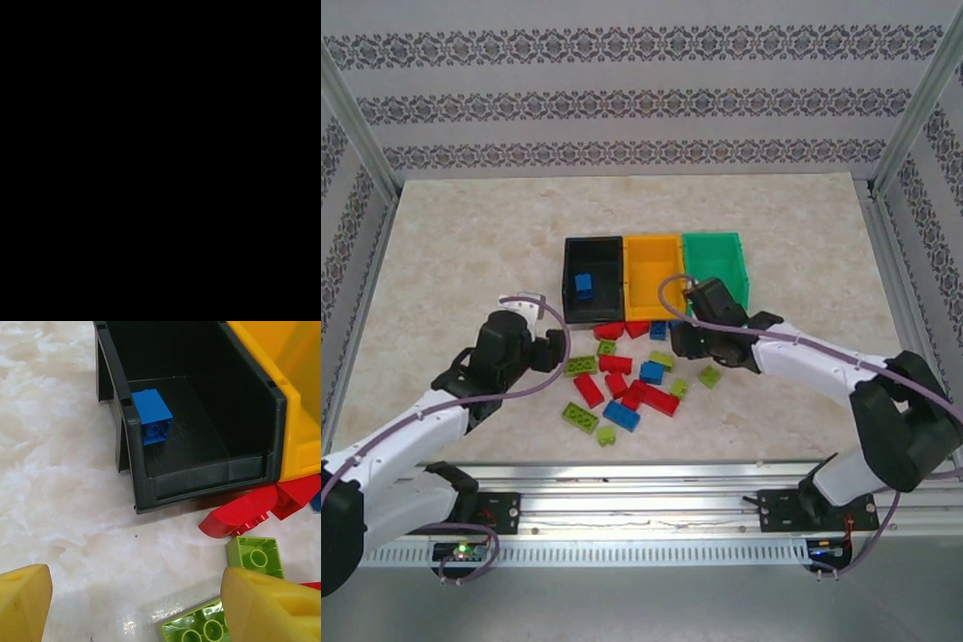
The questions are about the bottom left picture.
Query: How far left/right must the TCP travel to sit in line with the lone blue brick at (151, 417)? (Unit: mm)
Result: Right: 13 millimeters.
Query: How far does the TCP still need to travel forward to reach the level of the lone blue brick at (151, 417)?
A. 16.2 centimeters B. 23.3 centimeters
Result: A. 16.2 centimeters
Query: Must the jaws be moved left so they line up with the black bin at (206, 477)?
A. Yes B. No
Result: B. No
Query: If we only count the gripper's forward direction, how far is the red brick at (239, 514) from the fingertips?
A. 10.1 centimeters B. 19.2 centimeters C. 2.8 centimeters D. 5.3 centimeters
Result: A. 10.1 centimeters
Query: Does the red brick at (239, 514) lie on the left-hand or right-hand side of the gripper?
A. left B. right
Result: B. right
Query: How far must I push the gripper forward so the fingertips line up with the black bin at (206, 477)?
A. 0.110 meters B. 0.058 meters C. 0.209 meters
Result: A. 0.110 meters
